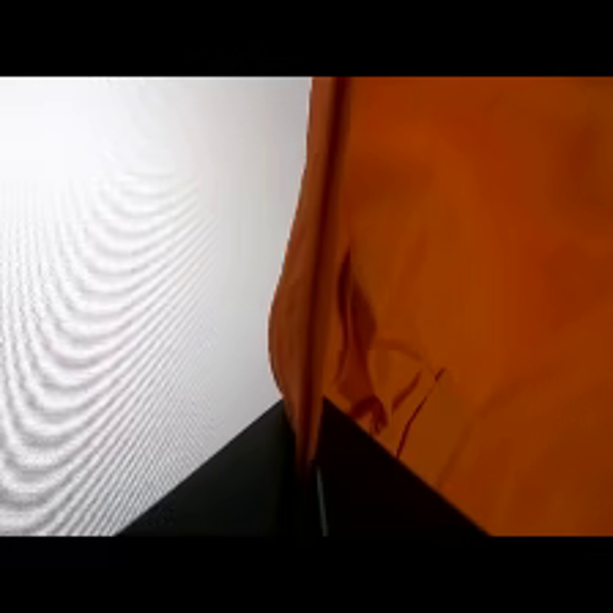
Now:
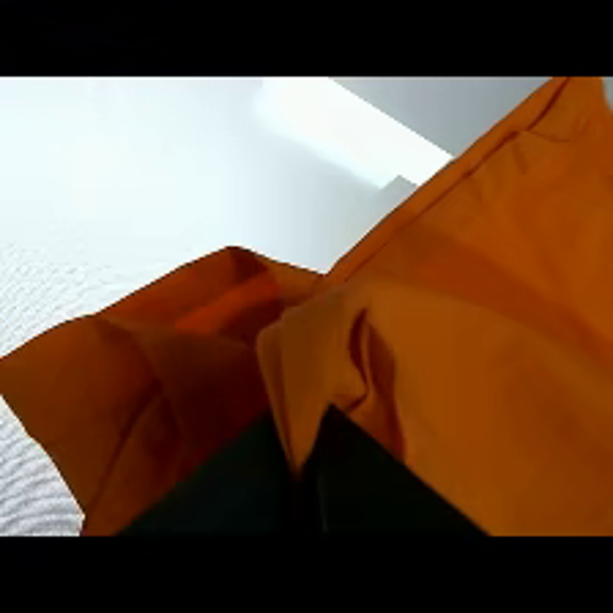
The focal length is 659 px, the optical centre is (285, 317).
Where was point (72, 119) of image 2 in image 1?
out of view
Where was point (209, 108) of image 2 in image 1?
out of view
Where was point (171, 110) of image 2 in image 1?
out of view
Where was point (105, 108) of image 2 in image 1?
out of view
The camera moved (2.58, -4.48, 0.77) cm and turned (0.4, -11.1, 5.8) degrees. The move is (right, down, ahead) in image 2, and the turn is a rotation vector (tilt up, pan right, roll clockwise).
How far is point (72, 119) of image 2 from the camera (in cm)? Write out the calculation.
Same point in image 1: out of view, so can't triangulate
Estimated depth ≈ 21.6 cm
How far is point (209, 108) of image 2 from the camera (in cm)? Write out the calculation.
Same point in image 1: out of view, so can't triangulate
Estimated depth ≈ 23.0 cm
